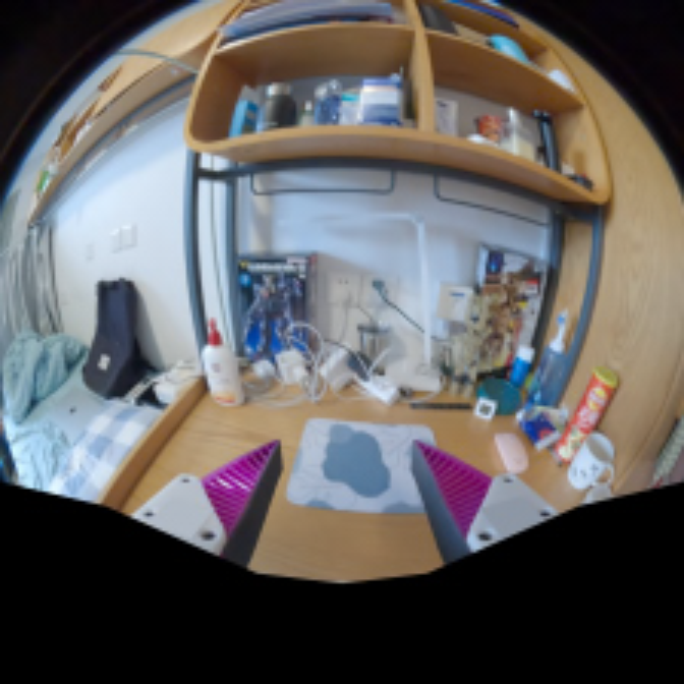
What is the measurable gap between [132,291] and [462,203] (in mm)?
1113

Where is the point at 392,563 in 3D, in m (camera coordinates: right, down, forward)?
(0.069, 0.308, 0.265)

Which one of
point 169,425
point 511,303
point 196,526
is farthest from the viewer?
point 511,303

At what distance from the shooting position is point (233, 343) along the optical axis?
76.9cm

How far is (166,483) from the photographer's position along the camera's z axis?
354 mm

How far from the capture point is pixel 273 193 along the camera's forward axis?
0.502 meters

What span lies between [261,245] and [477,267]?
1.901 ft

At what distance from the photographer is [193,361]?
2.547 ft

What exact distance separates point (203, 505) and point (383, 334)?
59.7 centimetres

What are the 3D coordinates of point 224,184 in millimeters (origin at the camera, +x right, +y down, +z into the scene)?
(-335, -443, 606)

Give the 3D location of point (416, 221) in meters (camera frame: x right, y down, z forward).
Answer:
(0.163, -0.263, 0.530)

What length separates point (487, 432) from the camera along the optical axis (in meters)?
0.504

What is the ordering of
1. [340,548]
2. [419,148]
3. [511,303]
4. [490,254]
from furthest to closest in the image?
1. [511,303]
2. [490,254]
3. [419,148]
4. [340,548]

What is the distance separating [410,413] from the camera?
1.880 ft

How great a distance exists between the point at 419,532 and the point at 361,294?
22.27 inches

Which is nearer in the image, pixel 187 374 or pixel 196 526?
pixel 196 526

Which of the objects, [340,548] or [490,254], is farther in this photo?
[490,254]

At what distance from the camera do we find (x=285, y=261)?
23.85 inches

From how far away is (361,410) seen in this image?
582 mm

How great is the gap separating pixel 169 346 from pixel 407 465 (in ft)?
3.024

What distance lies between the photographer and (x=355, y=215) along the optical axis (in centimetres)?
56.7

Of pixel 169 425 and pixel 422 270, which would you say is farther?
pixel 422 270

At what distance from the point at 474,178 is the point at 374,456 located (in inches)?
23.16
